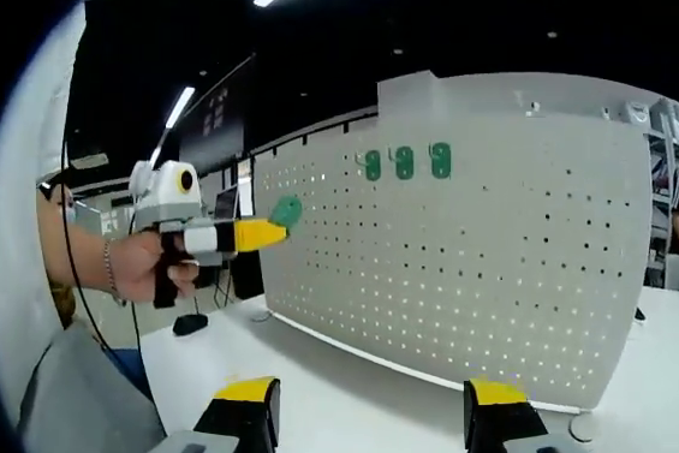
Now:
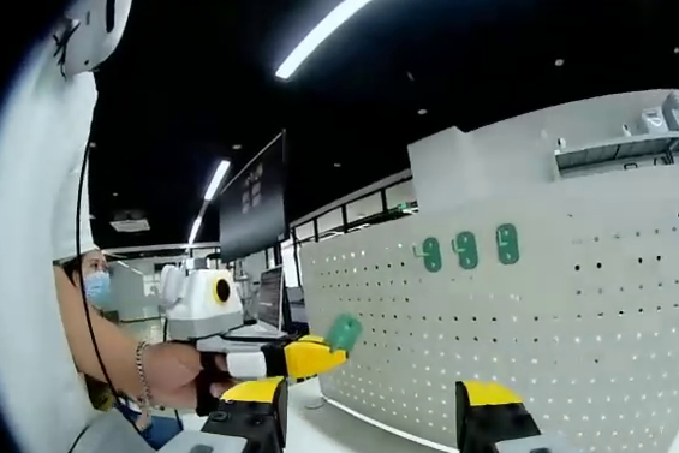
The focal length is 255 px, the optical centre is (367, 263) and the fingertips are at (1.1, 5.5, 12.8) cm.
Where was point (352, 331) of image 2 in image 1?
[294, 210]
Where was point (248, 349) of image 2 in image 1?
[203, 225]
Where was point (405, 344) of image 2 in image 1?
[344, 252]
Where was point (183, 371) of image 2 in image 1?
[145, 258]
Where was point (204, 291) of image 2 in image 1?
[171, 179]
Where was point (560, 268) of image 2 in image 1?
[493, 191]
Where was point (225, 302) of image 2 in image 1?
[187, 191]
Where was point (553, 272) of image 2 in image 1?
[485, 193]
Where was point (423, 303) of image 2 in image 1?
[362, 211]
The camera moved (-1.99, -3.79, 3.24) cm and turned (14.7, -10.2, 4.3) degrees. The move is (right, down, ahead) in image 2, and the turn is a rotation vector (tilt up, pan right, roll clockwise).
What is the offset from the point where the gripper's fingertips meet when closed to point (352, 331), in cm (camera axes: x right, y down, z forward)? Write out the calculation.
In image 1: (294, 210)
Lens distortion: too large to triangulate
Estimated depth ≈ 20.1 cm
Right of the camera = (x - centre x) × depth / focal length = (352 - 367) × 20.1 / 255 = -1.2 cm
Down from the camera = (y - centre y) × depth / focal length = (331 - 263) × 20.1 / 255 = 5.4 cm
From the fingertips = (right, down, depth) - fingertips = (-1.2, 5.4, 20.1) - (1.1, 5.5, 12.8) = (-2.3, -0.1, 7.3) cm
If I closed now, would that point be between the fingertips? no
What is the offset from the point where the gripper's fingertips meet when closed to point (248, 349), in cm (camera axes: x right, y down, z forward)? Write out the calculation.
In image 1: (203, 225)
Lens distortion: too large to triangulate
Estimated depth ≈ 18.2 cm
Right of the camera ≈ -9.7 cm
Down from the camera ≈ 7.0 cm
From the fingertips = (right, down, depth) - fingertips = (-9.7, 7.0, 18.2) - (1.1, 5.5, 12.8) = (-10.8, 1.5, 5.4) cm
If I closed now, would that point be between the fingertips? no
